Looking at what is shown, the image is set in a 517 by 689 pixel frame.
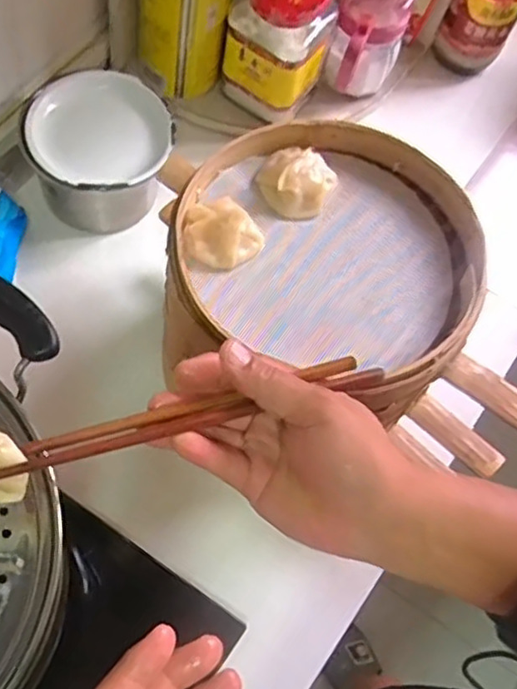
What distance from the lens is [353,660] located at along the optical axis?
49.42 inches

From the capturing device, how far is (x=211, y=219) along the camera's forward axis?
55.2 cm

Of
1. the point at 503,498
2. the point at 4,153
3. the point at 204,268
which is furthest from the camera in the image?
the point at 4,153

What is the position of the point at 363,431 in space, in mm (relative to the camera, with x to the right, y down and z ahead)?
(55, 49, 363)

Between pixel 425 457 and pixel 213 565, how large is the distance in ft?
0.755

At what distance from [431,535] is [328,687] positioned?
1.058 metres

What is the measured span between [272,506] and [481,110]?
76.1cm

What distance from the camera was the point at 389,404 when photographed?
54.2cm

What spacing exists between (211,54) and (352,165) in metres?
0.275

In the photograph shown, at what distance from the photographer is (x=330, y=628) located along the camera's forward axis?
1.912 ft

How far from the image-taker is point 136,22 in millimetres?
783

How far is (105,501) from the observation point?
1.990 feet

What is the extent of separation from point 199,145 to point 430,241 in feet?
1.168

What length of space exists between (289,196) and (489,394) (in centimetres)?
22.9

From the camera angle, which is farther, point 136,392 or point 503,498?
point 136,392

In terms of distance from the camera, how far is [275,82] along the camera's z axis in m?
0.801

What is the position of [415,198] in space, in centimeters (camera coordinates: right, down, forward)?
(13.0, -11.7, 62.5)

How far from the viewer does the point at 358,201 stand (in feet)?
2.002

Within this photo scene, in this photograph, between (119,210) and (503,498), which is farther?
(119,210)

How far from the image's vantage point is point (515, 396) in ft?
1.813

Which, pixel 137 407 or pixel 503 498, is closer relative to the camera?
pixel 503 498

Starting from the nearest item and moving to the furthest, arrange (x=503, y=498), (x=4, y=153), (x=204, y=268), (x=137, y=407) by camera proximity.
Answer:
1. (x=503, y=498)
2. (x=204, y=268)
3. (x=137, y=407)
4. (x=4, y=153)

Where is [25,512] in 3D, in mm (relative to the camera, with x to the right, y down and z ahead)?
(-137, 98, 366)
